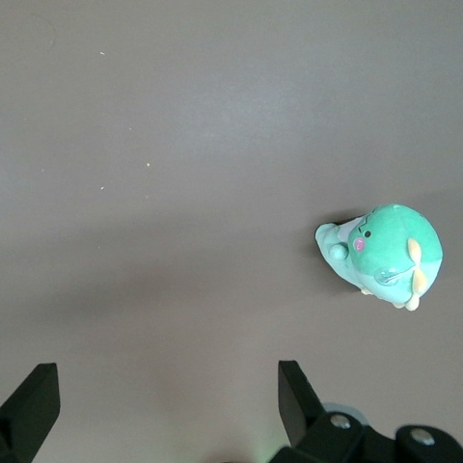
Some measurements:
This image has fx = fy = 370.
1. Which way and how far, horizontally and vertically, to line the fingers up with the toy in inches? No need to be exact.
10 inches right, 0 inches up
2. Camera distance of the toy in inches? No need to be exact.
around 17 inches
